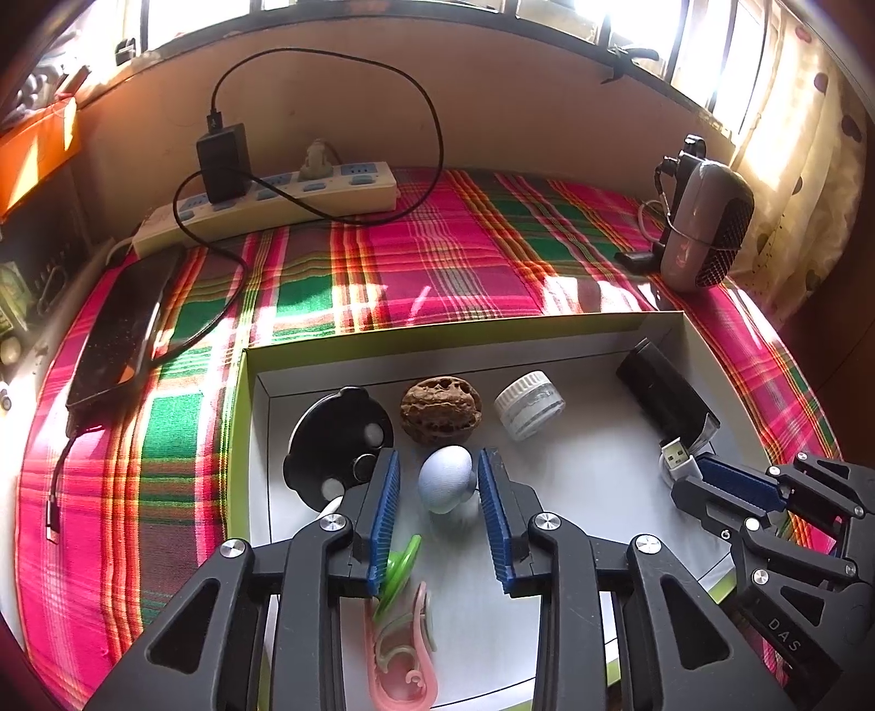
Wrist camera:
Prompt: Which way, rightward or leftward in the camera's view, must the grey speaker located at (706, 224) be slid to knock into the power strip located at (283, 205)? Return JSON.
Response: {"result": "leftward"}

Prompt: If the camera fired its flash, would the white jar located at (529, 403) catch more of that light than the power strip located at (283, 205)? Return JSON.
Response: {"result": "yes"}

Prompt: Which direction would be a mistaken instruction for sliding from the black round disc located at (333, 443) over to the white jar located at (529, 403) in this image, left or right? Return JSON.
Response: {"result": "left"}

Prompt: If the arm is centered on the power strip located at (283, 205) and needs to be centered on the white jar located at (529, 403), does it move right or left in the camera view? Return JSON.
Response: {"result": "right"}

Prompt: To push the grey speaker located at (706, 224) out of the shot without it ever being centred, should the camera turn right or left? Return JSON.
Response: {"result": "left"}

